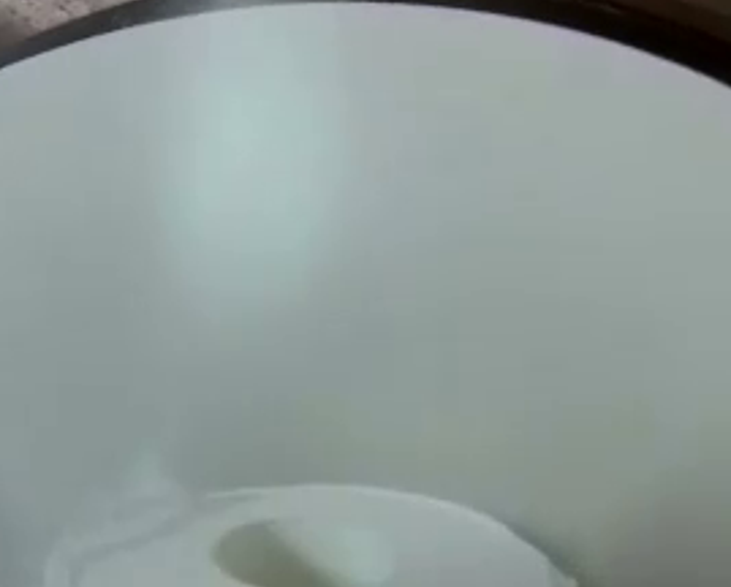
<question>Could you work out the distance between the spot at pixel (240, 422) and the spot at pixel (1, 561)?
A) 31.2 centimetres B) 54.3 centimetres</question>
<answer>A) 31.2 centimetres</answer>
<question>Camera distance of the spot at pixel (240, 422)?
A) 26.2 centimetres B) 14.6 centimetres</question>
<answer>B) 14.6 centimetres</answer>
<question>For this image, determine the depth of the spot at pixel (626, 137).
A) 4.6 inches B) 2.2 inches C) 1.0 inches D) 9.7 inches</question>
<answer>A) 4.6 inches</answer>
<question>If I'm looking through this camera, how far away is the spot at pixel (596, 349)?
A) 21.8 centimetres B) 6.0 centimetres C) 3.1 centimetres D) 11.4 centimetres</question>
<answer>D) 11.4 centimetres</answer>
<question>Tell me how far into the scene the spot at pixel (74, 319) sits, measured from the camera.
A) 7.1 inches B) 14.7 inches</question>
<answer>A) 7.1 inches</answer>
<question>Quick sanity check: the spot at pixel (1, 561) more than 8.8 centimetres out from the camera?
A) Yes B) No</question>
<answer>A) Yes</answer>
